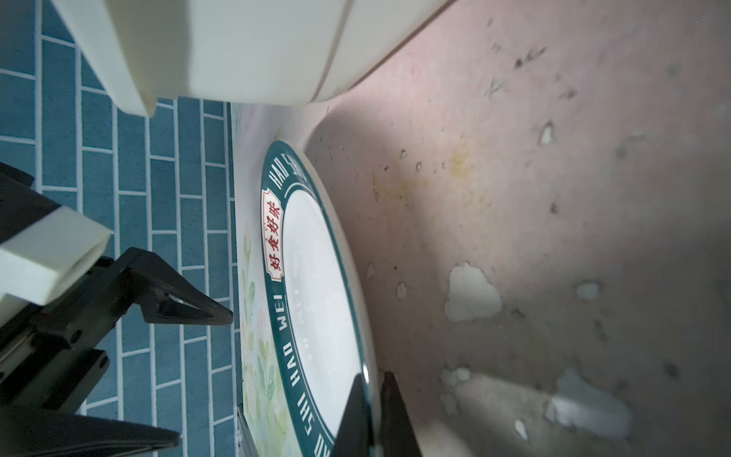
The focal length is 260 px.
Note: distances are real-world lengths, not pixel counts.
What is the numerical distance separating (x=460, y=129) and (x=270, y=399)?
0.34 metres

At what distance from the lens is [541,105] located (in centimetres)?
6.4

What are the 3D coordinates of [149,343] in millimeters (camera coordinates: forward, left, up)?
(439, 380, -167)

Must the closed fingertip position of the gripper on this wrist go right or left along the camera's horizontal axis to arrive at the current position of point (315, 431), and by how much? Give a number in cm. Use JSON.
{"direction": "left", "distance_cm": 3.1}

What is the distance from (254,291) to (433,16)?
0.35 m

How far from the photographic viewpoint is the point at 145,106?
0.09m

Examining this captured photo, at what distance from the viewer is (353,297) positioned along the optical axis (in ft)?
0.26

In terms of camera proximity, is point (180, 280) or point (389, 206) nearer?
point (389, 206)

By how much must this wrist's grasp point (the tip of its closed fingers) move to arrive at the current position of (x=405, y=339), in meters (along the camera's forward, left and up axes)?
(0.012, -0.015, 0.012)

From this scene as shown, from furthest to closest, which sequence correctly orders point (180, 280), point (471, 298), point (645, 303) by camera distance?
point (180, 280) → point (471, 298) → point (645, 303)

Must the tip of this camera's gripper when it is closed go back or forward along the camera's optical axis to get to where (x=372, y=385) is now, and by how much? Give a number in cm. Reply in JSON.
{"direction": "back", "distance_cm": 1.9}

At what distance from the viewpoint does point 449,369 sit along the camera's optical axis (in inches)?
3.52

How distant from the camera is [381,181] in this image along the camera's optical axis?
4.55 inches

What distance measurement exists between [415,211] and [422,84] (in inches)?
1.71

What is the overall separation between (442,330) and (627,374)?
4.7 centimetres

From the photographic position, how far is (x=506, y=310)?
2.88 inches

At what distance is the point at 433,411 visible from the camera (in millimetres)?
96

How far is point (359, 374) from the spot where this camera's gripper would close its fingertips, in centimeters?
0.9

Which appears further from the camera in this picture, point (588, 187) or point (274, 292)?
point (274, 292)

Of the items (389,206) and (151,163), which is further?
(151,163)

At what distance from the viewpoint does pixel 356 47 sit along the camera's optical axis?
0.281 feet

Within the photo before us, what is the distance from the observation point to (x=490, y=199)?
76 mm

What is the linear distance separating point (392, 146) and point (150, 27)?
78 mm

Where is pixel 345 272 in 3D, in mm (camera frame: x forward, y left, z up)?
(80, 8, -10)

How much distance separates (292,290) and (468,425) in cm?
13.9

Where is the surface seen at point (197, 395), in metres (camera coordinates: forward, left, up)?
(0.475, 0.322, -0.270)

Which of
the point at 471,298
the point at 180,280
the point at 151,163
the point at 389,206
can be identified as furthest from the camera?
the point at 151,163
